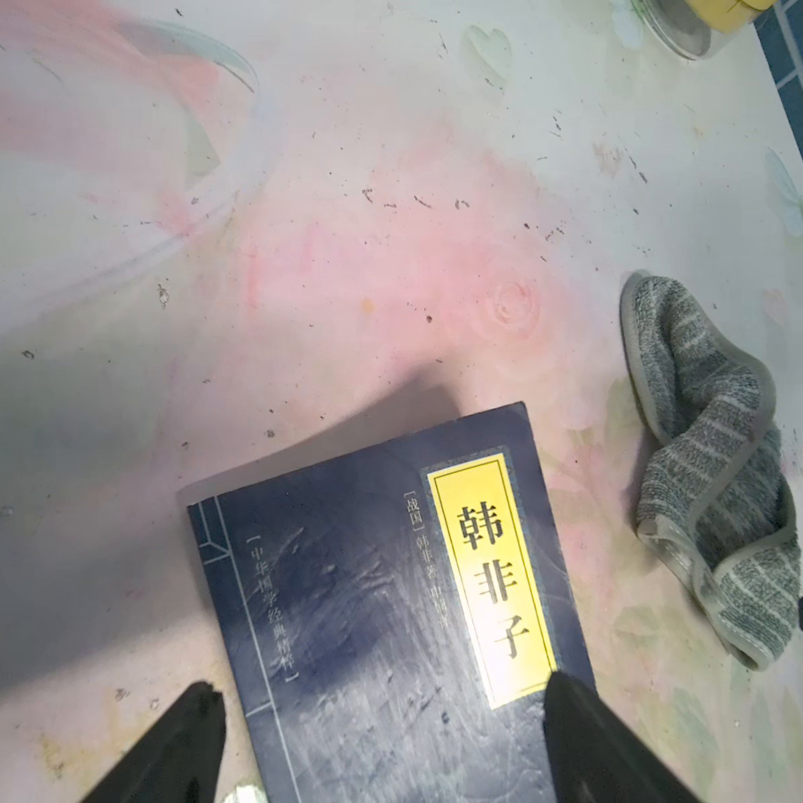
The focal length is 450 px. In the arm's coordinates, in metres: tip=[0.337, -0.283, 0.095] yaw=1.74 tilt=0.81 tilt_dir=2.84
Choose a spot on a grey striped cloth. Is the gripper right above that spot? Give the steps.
Grey striped cloth: pixel (717, 506)
Spot straight below the gripper: (298, 630)
Offset right in the image ≈ 0.221 m
Offset up in the image ≈ 0.044 m
Image right, in the arm's axes = (cos(yaw), sin(yaw)) = (cos(1.74), sin(1.74)) = (-0.168, 0.986)
Image up, in the arm's axes = (-sin(yaw), cos(yaw)) = (-0.986, -0.168)
Move = offset right × image right + offset up × image up = 0.221 × (-0.168, 0.986) + 0.044 × (-0.986, -0.168) = (-0.081, 0.211) m
Target = tip + move = (0.337, -0.283) + (-0.081, 0.211) = (0.256, -0.072) m
Distance to move = √((-0.081)² + 0.211²) = 0.226 m
Lined up (within 0.02 m)? 0.226 ≥ 0.02, so no
